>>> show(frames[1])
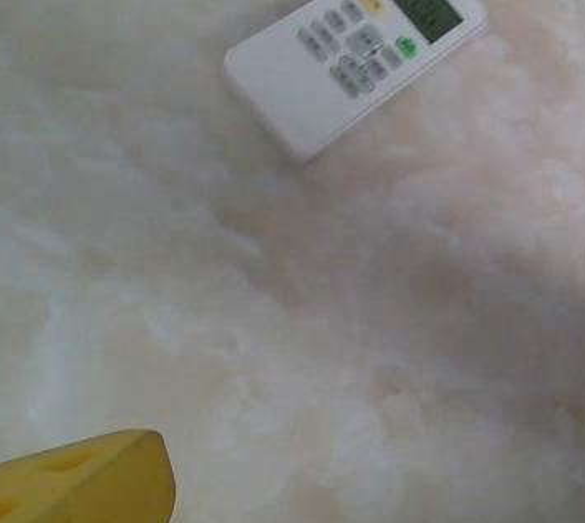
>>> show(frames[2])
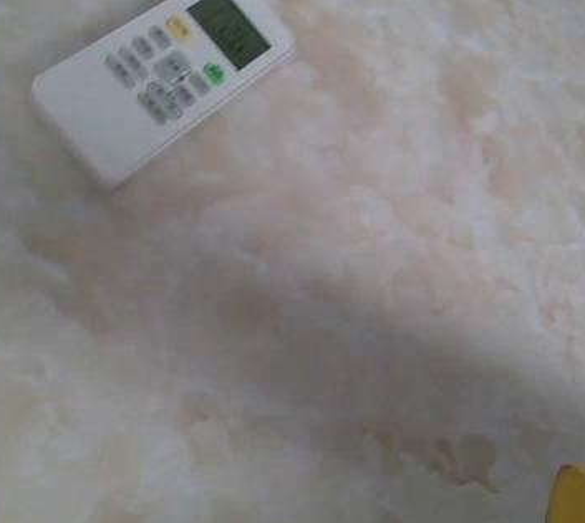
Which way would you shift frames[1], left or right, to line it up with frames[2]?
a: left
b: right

a: left

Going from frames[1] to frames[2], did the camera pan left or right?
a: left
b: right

b: right

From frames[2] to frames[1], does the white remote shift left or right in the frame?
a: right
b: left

a: right

